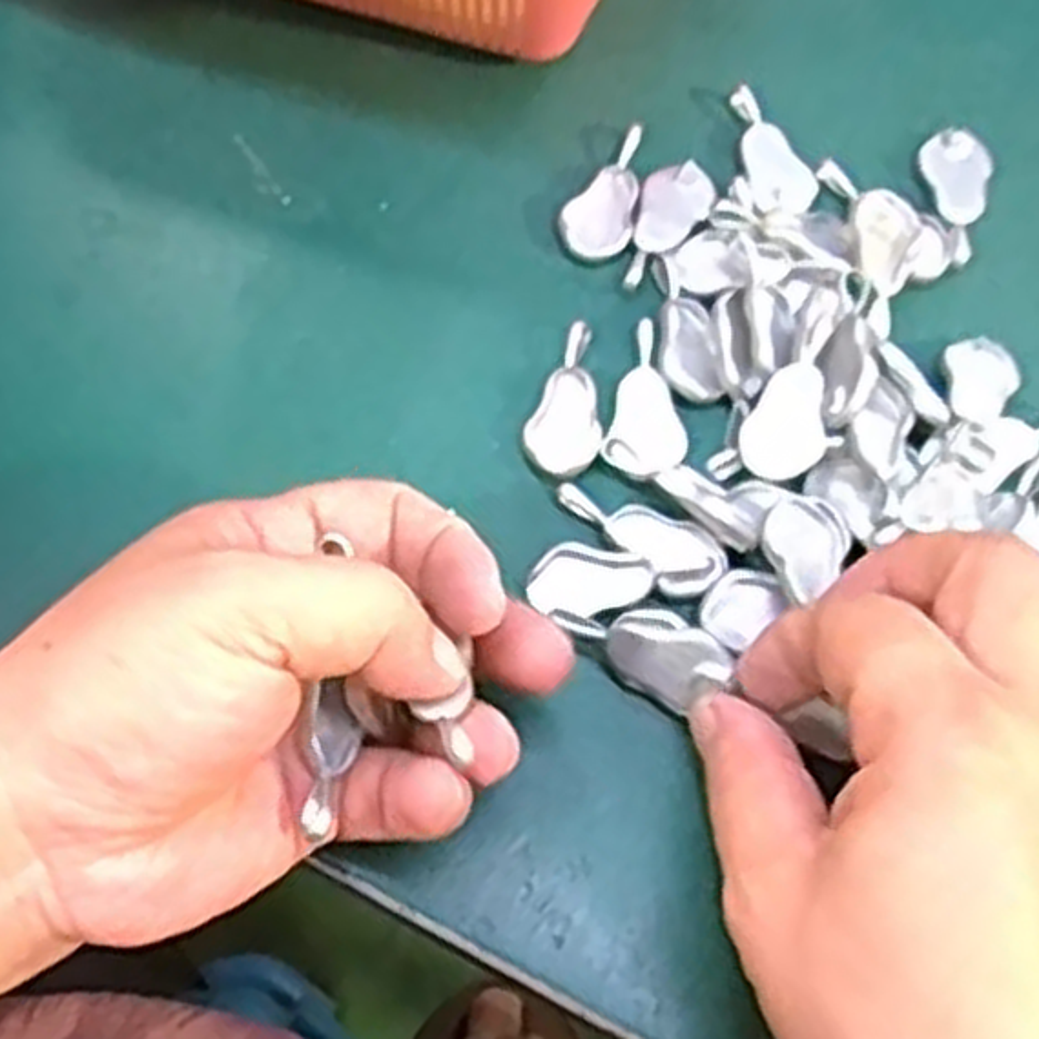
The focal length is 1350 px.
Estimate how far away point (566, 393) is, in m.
0.328
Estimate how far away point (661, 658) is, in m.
0.291
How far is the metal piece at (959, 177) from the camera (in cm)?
35.4
